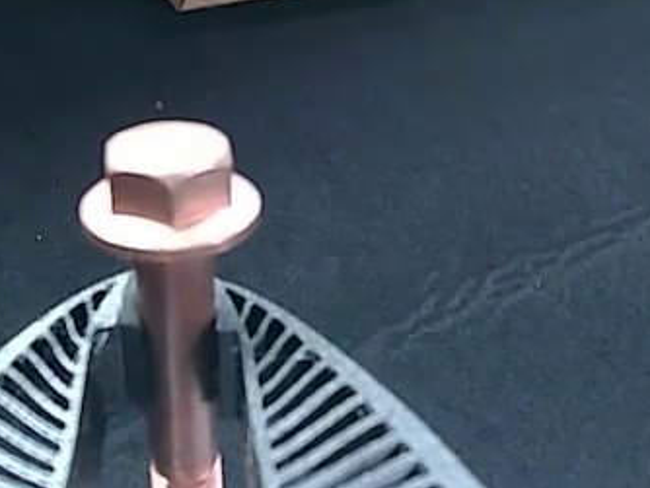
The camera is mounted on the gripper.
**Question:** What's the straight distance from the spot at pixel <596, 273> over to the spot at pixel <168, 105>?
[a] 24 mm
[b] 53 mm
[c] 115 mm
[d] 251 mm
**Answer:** [d]

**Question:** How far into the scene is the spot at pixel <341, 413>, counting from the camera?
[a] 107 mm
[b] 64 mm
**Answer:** [a]

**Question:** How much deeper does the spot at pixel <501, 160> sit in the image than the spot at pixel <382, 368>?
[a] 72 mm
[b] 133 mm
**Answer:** [b]

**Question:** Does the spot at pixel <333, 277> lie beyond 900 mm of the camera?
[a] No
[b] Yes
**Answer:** [a]

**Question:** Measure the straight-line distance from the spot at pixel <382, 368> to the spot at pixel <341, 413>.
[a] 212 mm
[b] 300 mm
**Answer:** [b]

